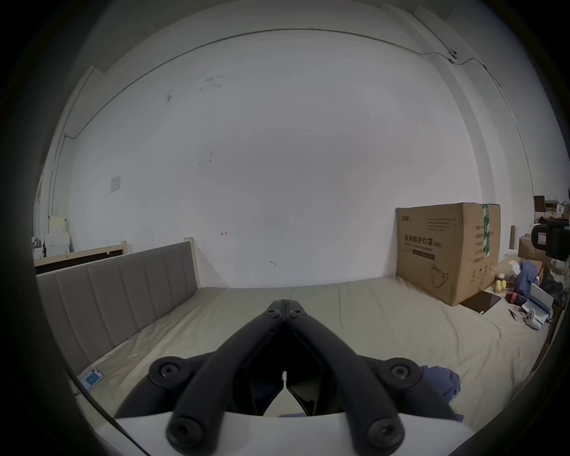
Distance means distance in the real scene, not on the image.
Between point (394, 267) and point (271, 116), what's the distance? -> 57.2 inches.
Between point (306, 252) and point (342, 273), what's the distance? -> 11.8 inches.
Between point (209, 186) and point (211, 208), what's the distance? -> 6.6 inches.
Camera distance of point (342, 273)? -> 43.2 inches.
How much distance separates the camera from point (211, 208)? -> 44.3 inches.
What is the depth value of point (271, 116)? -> 42.0 inches.
